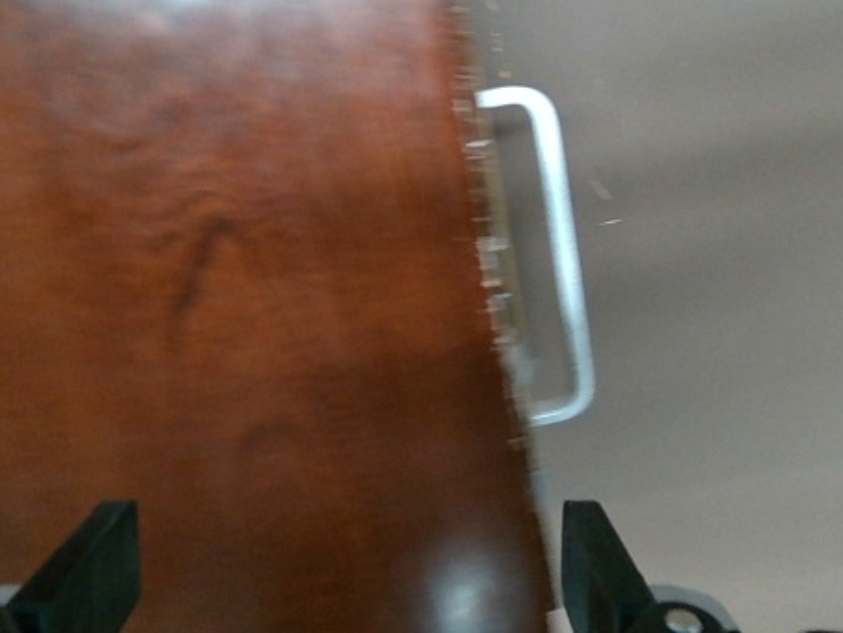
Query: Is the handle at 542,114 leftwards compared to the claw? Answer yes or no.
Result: no
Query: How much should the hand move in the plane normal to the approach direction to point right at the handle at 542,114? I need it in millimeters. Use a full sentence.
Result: To center the handle at 542,114 on the tool axis, the gripper moves 95 millimeters to the right and 115 millimeters up.
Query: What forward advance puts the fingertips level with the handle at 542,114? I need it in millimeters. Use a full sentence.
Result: For the fingertips to be even with the handle at 542,114, the arm must advance 270 millimeters.
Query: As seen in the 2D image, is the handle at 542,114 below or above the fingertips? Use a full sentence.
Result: In the 2D image, the handle at 542,114 is above the fingertips.
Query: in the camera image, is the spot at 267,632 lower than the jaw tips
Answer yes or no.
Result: Yes.
